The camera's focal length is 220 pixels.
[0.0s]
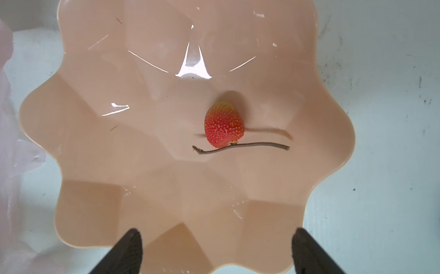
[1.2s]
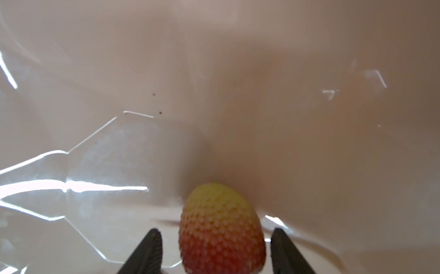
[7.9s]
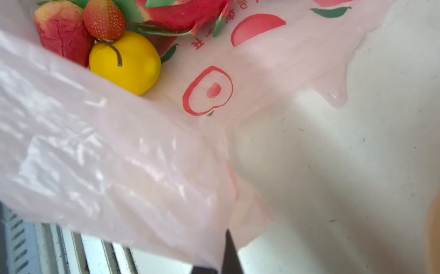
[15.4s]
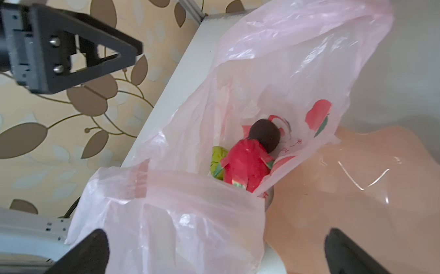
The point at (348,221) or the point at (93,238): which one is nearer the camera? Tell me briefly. The point at (93,238), by the look of it.
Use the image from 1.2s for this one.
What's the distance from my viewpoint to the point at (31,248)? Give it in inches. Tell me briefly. The point at (31,248) sits about 4.1 in away.
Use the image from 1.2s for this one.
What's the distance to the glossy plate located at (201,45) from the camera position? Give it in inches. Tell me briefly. Its depth is about 2.9 in.
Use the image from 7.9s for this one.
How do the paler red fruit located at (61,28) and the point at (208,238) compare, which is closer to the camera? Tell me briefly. The closer one is the point at (208,238).
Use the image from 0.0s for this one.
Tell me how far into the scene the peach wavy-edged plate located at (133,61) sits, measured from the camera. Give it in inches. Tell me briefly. It's roughly 8.4 in from the lens.
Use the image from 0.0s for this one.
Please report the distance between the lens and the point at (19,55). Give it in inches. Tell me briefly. The camera is 9.2 in from the point at (19,55).
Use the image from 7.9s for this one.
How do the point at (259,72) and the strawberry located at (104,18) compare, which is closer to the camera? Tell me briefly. The strawberry located at (104,18) sits closer.
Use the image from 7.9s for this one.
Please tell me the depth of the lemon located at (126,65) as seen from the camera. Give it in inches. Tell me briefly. Depth: 8.0 in.
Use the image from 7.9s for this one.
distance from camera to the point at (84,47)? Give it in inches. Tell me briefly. Approximately 7.9 in.
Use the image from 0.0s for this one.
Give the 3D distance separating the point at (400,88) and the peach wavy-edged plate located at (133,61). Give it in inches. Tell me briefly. Close to 10.3 in.
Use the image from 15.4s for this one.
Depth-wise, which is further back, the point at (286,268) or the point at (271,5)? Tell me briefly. The point at (286,268) is the farther one.
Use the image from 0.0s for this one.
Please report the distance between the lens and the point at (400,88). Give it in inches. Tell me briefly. I'd estimate 8.5 in.
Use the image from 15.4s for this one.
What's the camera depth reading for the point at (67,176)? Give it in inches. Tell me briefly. Somewhere near 29.7 in.
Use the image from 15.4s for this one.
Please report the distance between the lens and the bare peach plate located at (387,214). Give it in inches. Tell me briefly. Around 12.7 in.
